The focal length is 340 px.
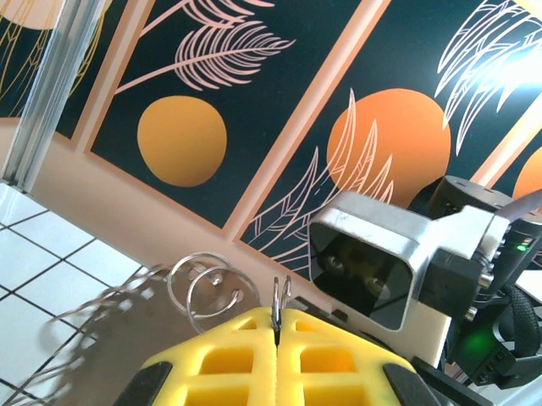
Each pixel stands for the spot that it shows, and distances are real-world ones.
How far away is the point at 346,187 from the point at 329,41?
0.265m

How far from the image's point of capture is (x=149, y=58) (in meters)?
0.614

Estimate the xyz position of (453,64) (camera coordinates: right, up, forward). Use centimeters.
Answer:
(31.9, 24.3, 57.4)

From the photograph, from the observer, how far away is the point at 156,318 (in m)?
0.537

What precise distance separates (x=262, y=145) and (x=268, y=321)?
58.0 centimetres

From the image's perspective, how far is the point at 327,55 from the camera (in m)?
0.587

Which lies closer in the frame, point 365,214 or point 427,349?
point 365,214

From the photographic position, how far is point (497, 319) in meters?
0.221

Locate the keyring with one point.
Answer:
(276, 311)

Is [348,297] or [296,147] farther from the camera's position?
[296,147]

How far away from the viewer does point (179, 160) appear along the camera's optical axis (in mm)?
663

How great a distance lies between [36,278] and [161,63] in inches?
16.32

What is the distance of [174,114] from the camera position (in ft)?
2.097

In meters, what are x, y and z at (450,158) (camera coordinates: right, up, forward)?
(0.338, 0.087, 0.622)

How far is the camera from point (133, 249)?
0.718 m

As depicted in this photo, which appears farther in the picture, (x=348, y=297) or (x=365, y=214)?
(x=348, y=297)

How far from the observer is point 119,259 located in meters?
0.613

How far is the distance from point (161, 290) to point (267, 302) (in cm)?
23.9
